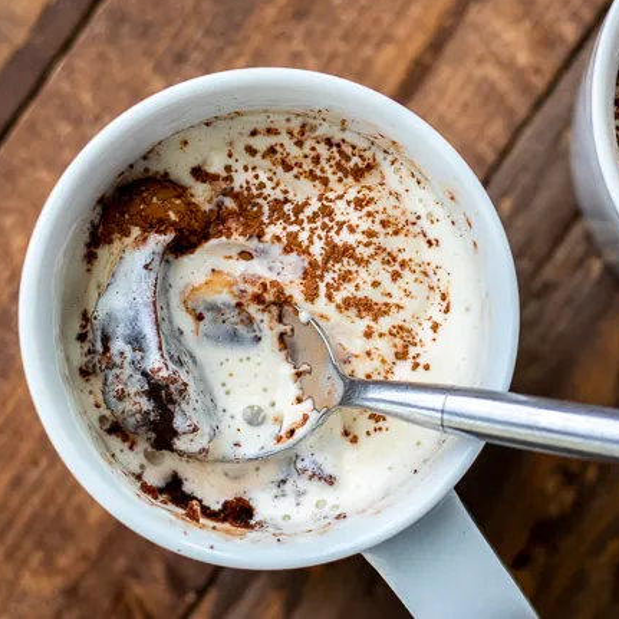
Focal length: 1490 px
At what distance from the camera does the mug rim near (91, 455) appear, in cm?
About 28.3 cm
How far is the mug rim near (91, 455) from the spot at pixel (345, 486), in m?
About 0.052 m
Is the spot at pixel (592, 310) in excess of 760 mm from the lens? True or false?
False
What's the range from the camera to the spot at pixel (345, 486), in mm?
About 304 mm
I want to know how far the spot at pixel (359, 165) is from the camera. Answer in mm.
About 308 mm
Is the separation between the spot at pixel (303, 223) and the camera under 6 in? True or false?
False
